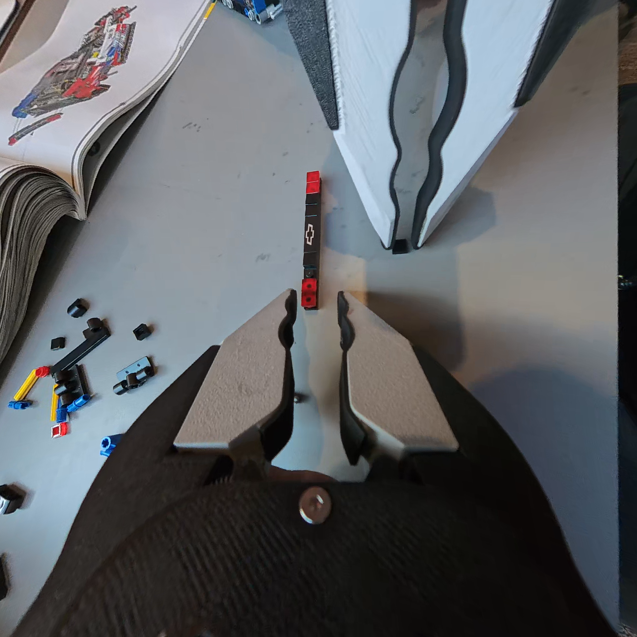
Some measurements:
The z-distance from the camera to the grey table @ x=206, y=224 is 19.0 centimeters.
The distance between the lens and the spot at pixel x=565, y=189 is 14.2 centimeters.
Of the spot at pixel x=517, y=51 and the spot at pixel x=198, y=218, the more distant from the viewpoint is the spot at pixel x=198, y=218.
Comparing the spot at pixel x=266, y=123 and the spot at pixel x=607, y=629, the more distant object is the spot at pixel x=266, y=123.
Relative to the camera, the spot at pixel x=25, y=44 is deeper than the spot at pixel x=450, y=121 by 21.0 centimeters.
